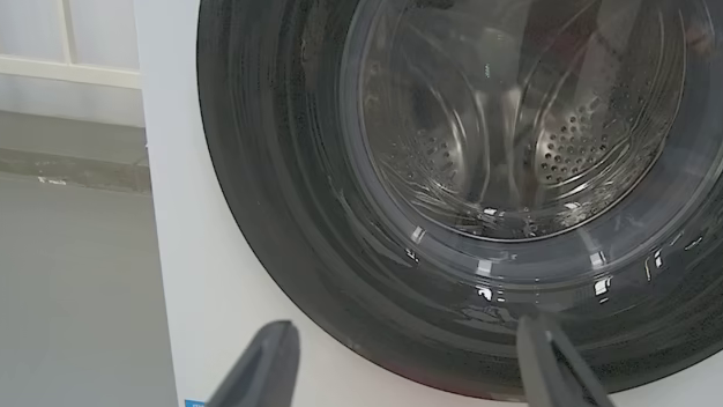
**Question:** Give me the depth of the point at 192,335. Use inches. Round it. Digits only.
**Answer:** 22

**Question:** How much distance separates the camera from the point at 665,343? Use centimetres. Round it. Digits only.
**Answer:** 44

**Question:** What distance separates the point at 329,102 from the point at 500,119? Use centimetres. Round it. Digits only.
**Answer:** 14

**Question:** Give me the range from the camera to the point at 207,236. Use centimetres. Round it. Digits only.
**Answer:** 51

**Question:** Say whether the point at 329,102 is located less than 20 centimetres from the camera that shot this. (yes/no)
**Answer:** no

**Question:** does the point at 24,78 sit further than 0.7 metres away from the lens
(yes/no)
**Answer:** yes

